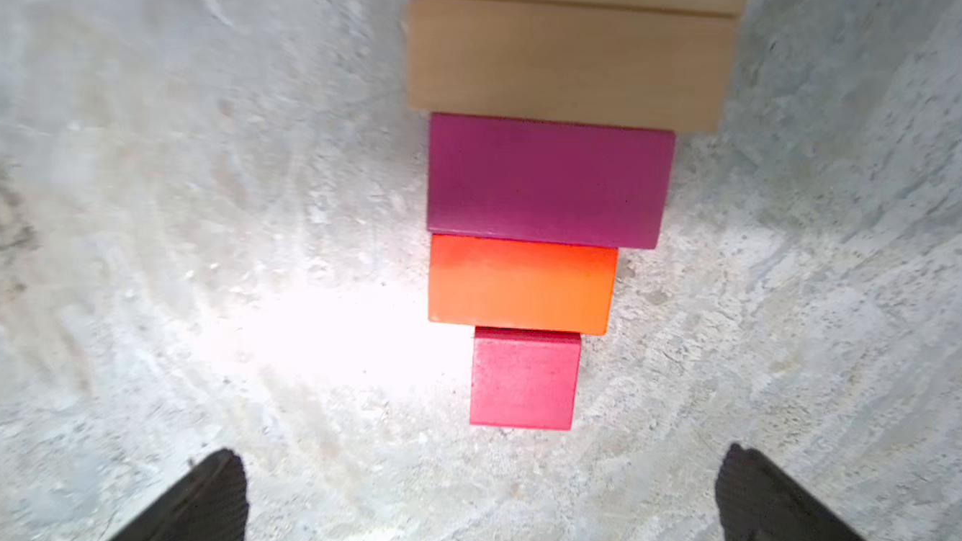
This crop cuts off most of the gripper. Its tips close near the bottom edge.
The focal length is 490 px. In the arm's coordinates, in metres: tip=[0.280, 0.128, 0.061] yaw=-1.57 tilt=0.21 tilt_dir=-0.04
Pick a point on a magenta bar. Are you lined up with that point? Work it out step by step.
Magenta bar: pixel (524, 179)
Where the gripper would land: (478, 376)
Gap right in the image ≈ 0.011 m
Gap up in the image ≈ 0.055 m
Image right, in the arm's axes = (cos(yaw), sin(yaw)) = (cos(-1.57), sin(-1.57)) = (0.001, -1.000)
Image up, in the arm's axes = (-sin(yaw), cos(yaw)) = (1.000, 0.001)
Move = gap right × image right + gap up × image up = 0.011 × (0.001, -1.000) + 0.055 × (1.000, 0.001) = (0.055, -0.011) m
Target = tip + move = (0.280, 0.128) + (0.055, -0.011) = (0.335, 0.117) m
Distance to move = √(0.055² + (-0.011)²) = 0.056 m
Lined up (within 0.02 m)? 0.056 ≥ 0.02, so no
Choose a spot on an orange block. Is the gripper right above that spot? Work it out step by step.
Orange block: pixel (500, 284)
Where the gripper would land: (478, 376)
Gap right in the image ≈ 0.006 m
Gap up in the image ≈ 0.028 m
Image right, in the arm's axes = (cos(yaw), sin(yaw)) = (cos(-1.57), sin(-1.57)) = (0.001, -1.000)
Image up, in the arm's axes = (-sin(yaw), cos(yaw)) = (1.000, 0.001)
Move = gap right × image right + gap up × image up = 0.006 × (0.001, -1.000) + 0.028 × (1.000, 0.001) = (0.028, -0.006) m
Target = tip + move = (0.280, 0.128) + (0.028, -0.006) = (0.308, 0.122) m
Distance to move = √(0.028² + (-0.006)²) = 0.029 m
Lined up (within 0.02 m)? 0.029 ≥ 0.02, so no
